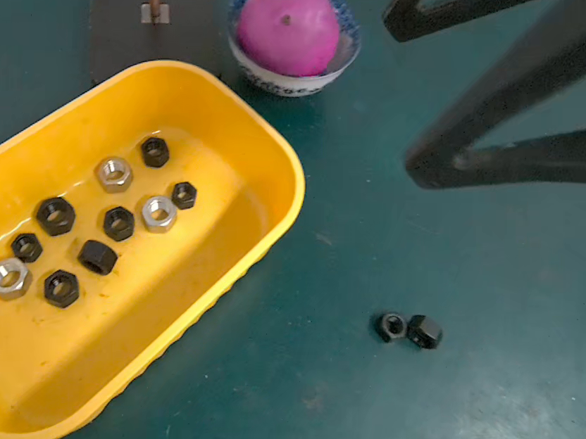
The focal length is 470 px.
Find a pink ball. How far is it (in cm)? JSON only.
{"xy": [287, 31], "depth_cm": 36.1}
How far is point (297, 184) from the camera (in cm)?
31.0
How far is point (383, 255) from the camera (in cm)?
36.5
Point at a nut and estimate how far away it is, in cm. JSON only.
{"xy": [62, 283], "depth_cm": 32.6}
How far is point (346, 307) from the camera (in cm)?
34.2
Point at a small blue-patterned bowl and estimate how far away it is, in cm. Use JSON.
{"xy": [292, 86], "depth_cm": 38.1}
